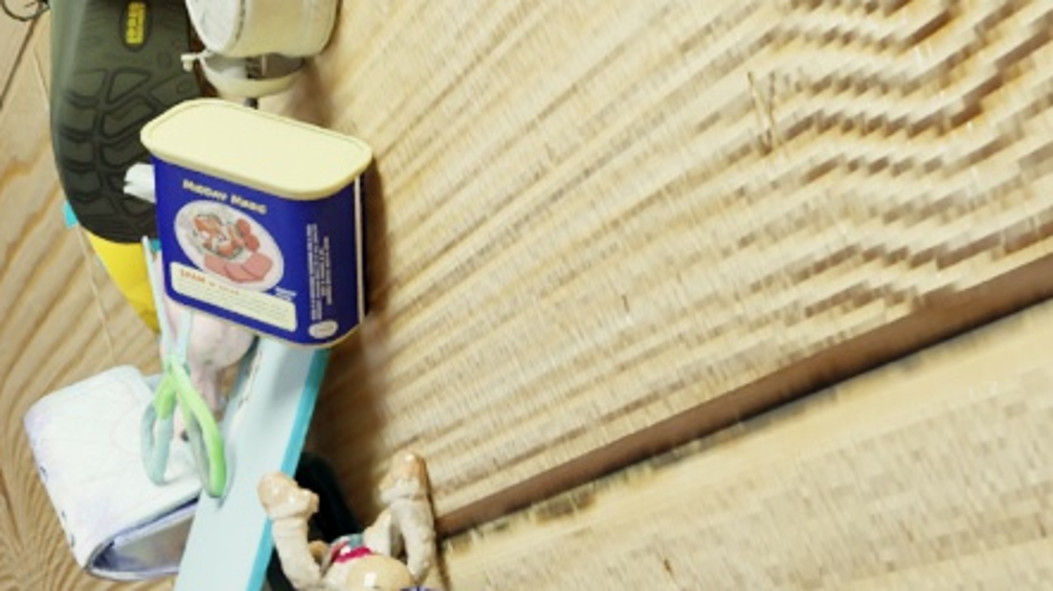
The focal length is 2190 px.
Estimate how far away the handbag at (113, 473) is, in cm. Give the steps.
Edge pixels: (79, 380), (168, 578)
Real size ≈ 13.4 cm
Size in the image = √((168 - 79)² + (578 - 380)²) = 217 px
Depth = focal length · real size / size in the image = 2190 · 13.4 / 217 = 135.2 cm
